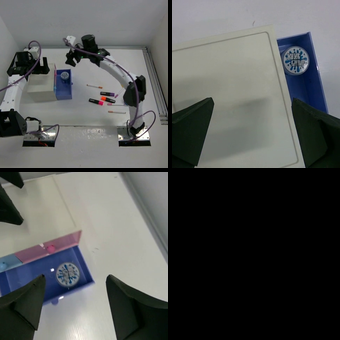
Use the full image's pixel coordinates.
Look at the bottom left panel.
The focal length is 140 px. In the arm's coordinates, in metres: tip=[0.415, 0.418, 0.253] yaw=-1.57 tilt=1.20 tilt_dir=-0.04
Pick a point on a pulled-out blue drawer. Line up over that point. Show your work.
Pulled-out blue drawer: pixel (23, 273)
Going straight down, the gripper lands at: (69, 294)
Error right in the picture ~ -0.137 m
Error up in the picture ~ 0.066 m
Picture right, in the arm's axes = (cos(yaw), sin(yaw)) = (cos(-1.57), sin(-1.57)) = (0.001, -1.000)
Picture up, in the arm's axes = (-sin(yaw), cos(yaw)) = (1.000, 0.001)
Move = error right * picture right + error up * picture up = -0.137 * (0.001, -1.000) + 0.066 * (1.000, 0.001) = (0.066, 0.137) m
Goal = tip + move = (0.415, 0.418) + (0.066, 0.137) = (0.481, 0.555) m
Distance to move = sqrt(0.066**2 + 0.137**2) = 0.152 m
Already lined up (within 0.02 m)? 0.152 >= 0.02, so no
